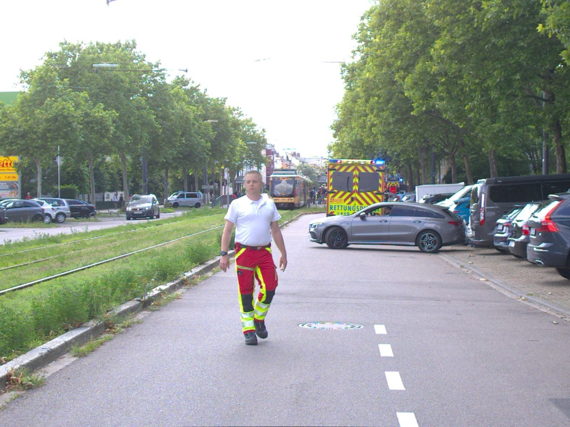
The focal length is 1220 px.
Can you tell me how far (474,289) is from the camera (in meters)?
20.4

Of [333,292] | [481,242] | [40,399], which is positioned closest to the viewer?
[40,399]

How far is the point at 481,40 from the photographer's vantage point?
33.5 meters

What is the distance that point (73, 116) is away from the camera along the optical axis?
73122mm

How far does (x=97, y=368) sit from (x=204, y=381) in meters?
1.09

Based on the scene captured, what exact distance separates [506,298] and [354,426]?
36.2 ft

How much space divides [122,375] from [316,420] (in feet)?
7.79

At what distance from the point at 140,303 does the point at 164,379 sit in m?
5.68

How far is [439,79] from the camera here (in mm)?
36309

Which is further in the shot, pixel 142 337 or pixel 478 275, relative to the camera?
pixel 478 275

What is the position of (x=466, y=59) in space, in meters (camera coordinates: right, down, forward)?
(5.01, -4.22, 33.81)

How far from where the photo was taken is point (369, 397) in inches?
362

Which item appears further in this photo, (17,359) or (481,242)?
(481,242)

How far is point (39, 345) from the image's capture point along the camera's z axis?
11.1 metres

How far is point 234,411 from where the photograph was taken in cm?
860

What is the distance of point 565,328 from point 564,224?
6600 millimetres

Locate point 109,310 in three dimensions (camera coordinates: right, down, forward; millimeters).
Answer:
(-1984, 1094, 13828)

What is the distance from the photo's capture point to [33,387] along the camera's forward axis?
9.27 m

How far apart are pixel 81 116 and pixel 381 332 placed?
61.9 metres

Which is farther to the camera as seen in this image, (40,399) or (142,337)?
(142,337)

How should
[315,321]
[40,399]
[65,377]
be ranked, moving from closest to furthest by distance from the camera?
[40,399] → [65,377] → [315,321]

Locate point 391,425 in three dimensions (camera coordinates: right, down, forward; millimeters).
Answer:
(715, 1412, 8199)

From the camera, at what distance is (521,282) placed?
21.8 metres
